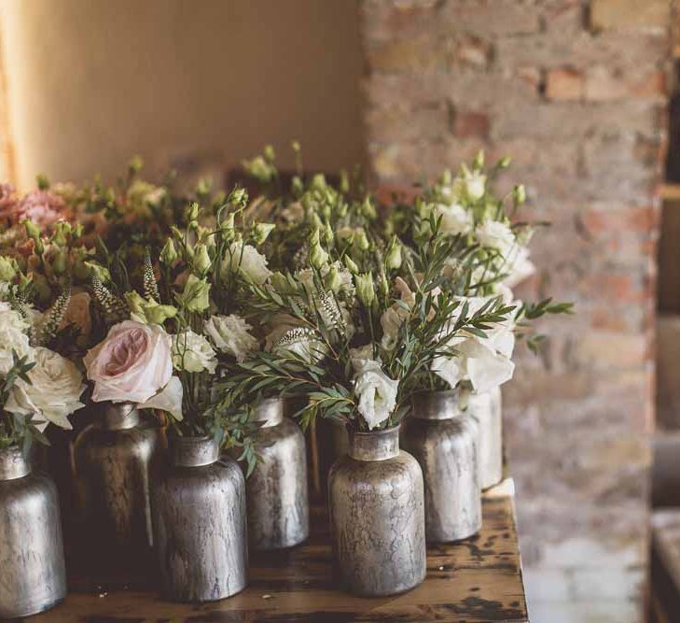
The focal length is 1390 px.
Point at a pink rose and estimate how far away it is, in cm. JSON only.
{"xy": [130, 362], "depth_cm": 130.6}
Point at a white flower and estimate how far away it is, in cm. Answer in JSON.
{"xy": [48, 390], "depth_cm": 135.5}
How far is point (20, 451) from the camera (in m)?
1.365
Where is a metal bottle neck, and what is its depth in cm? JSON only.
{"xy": [374, 445], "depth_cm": 137.6}
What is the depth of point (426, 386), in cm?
148.3
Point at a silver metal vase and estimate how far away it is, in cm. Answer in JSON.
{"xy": [117, 492], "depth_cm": 147.8}
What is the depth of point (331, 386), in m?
1.368
